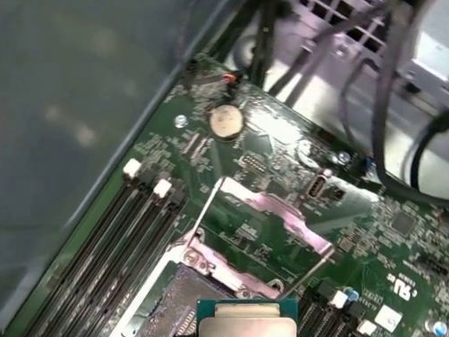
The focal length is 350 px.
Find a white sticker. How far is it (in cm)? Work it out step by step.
Pixel: (387, 317)
Endpoints: (378, 312), (397, 324)
Apparent span = sqrt((397 - 378)^2 + (324 - 312)^2) = 22 px
True span ≈ 1.3 cm
Depth = focal length * true span / apparent span = 350 * 1.3 / 22 = 20.7 cm
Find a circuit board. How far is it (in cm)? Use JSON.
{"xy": [399, 262], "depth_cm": 21.0}
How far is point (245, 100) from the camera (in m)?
0.215
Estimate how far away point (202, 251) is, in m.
0.203
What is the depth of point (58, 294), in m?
0.205
